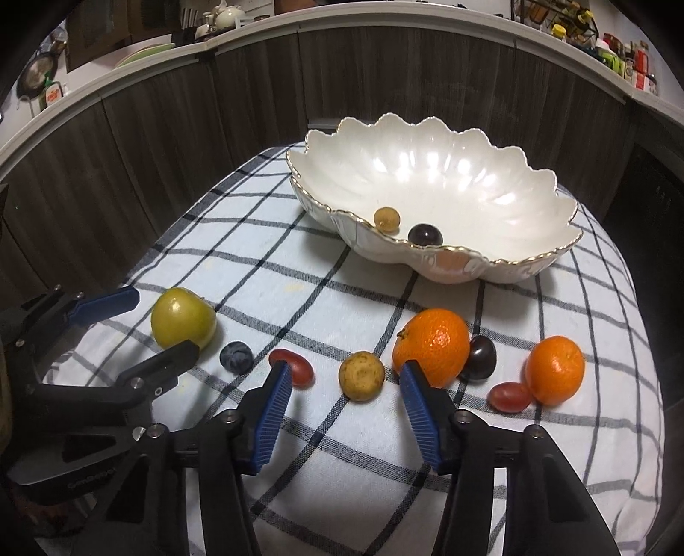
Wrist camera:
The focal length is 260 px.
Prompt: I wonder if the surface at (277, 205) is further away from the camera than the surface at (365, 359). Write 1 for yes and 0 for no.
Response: 1

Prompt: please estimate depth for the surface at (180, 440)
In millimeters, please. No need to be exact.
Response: About 65 millimetres

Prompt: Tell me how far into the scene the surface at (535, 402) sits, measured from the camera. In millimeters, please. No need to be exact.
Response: About 127 millimetres

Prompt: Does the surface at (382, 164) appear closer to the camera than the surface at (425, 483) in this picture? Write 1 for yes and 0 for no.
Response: 0

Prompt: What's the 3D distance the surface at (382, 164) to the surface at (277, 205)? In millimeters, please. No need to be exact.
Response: About 140 millimetres

